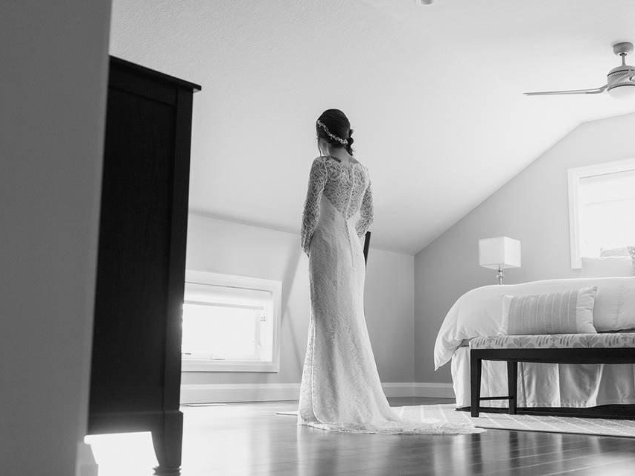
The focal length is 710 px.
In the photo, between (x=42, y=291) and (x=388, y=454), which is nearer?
(x=42, y=291)

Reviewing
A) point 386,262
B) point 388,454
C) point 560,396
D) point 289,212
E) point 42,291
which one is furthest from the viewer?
point 386,262

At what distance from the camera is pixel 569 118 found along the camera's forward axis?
670 centimetres

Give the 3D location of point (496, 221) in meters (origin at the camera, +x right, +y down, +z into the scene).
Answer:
(1.83, -0.17, 7.25)

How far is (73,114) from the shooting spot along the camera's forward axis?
0.92m

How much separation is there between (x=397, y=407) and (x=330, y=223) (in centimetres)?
213

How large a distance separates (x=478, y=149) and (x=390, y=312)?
6.24ft

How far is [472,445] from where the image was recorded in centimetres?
236

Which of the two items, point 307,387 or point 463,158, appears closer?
point 307,387

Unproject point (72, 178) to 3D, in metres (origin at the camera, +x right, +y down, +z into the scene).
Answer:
(-0.31, -0.08, 0.90)

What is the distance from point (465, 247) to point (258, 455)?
5.62 metres

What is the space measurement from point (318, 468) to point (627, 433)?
5.53 ft

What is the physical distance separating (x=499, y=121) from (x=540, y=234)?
1.32m

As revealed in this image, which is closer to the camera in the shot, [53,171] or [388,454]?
[53,171]

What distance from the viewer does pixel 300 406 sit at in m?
3.24

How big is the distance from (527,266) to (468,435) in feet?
14.7

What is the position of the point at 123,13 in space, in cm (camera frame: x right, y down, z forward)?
(-107, -124, 394)

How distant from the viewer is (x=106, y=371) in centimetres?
150

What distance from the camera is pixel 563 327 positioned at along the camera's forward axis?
153 inches

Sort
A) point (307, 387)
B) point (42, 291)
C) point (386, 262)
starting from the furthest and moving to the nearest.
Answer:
point (386, 262)
point (307, 387)
point (42, 291)

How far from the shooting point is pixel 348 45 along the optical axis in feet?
15.7

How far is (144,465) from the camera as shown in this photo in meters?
1.72

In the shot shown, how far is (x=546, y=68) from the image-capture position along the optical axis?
5608mm
